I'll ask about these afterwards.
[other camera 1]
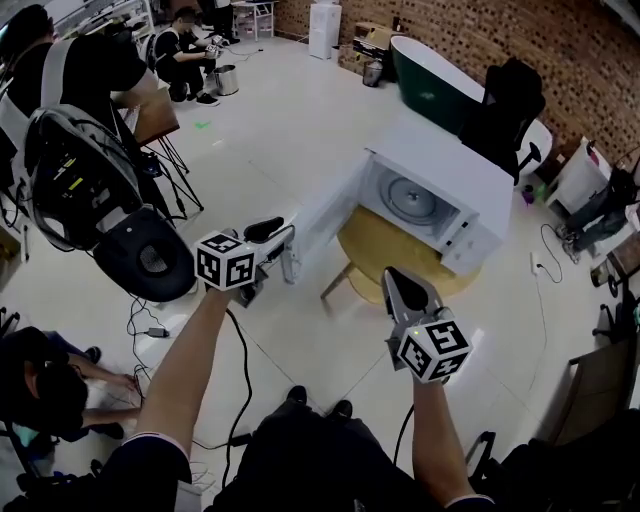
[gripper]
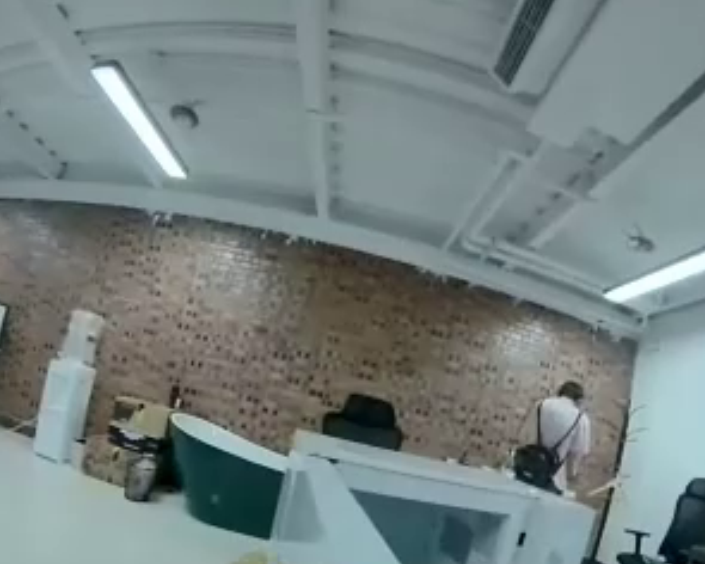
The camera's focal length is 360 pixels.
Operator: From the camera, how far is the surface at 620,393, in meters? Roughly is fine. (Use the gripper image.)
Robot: 3.1 meters
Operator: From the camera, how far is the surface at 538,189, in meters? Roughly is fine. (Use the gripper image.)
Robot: 2.7 meters
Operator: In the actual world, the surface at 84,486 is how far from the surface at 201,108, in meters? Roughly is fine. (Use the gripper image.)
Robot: 3.0 meters
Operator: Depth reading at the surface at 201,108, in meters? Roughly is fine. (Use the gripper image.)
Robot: 2.8 meters
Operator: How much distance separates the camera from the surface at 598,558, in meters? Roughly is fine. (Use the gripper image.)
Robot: 2.3 meters
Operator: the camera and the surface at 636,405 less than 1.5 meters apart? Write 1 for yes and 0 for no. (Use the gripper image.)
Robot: 0
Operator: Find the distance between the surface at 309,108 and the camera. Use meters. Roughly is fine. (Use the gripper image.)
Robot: 2.3 meters
